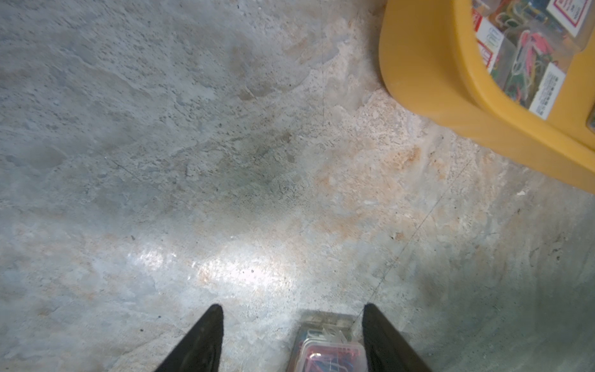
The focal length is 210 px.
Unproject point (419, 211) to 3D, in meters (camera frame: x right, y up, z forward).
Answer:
(0.102, -0.020, 0.183)

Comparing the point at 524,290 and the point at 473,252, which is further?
the point at 524,290

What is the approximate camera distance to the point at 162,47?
0.116 meters

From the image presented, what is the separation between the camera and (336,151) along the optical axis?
0.502 ft

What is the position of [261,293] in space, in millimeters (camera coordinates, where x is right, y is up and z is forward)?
(-26, -72, 152)

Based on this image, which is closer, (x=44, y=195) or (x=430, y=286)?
(x=44, y=195)

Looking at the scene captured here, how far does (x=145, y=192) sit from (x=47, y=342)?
0.100 meters

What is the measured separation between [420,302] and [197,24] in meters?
0.266

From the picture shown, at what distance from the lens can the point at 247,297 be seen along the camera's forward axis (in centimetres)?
15.0

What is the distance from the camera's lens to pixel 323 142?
149mm

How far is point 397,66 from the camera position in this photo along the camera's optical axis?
0.395ft

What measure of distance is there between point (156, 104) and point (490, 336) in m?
0.368

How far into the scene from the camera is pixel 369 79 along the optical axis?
0.499 ft

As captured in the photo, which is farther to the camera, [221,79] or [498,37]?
[498,37]

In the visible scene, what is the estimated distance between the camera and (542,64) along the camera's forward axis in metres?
0.164

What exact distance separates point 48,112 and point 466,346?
0.379 metres

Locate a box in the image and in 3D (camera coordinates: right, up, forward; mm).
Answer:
[328, 354], at (23, -120, 161)

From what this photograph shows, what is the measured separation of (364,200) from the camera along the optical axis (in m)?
0.166
